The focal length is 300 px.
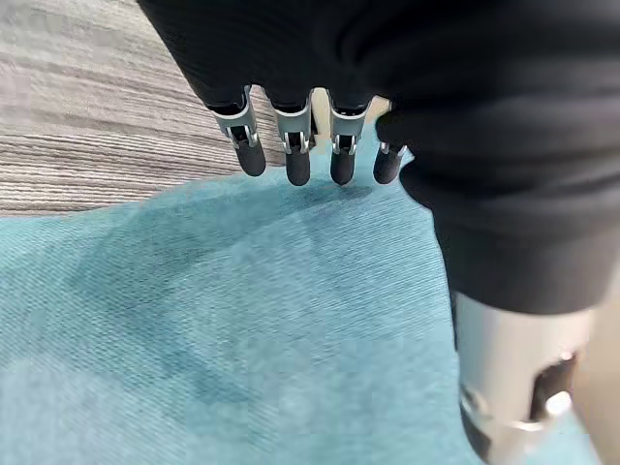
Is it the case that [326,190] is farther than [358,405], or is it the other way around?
[326,190]

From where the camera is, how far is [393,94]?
6.1 centimetres

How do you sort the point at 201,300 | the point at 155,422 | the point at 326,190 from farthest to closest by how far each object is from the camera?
the point at 326,190, the point at 201,300, the point at 155,422

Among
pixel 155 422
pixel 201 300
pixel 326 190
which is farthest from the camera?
pixel 326 190

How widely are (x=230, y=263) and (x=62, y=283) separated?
8.3 centimetres

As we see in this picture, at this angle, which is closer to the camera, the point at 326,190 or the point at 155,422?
the point at 155,422

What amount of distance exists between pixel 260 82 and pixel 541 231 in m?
0.083

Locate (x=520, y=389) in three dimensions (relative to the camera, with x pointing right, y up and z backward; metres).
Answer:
(0.046, -0.031, -0.068)

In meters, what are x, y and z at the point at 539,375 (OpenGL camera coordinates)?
(0.047, -0.027, -0.065)

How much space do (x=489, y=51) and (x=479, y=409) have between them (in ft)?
0.256

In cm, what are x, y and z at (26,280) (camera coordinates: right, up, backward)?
(-14.7, -1.5, -15.3)

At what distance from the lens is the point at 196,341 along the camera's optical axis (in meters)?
0.157

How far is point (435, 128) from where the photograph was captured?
0.054m

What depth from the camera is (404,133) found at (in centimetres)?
6.2

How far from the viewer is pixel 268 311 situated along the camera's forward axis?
0.169 m

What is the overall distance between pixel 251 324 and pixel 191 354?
3.3 centimetres

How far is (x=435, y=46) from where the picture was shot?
0.157ft

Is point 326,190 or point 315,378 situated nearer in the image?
point 315,378

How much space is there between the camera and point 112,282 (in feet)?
0.524

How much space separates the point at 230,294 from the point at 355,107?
11.5cm

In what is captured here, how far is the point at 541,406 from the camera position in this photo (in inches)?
2.70

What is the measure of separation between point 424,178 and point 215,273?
0.452 ft

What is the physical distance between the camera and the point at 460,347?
0.247 ft
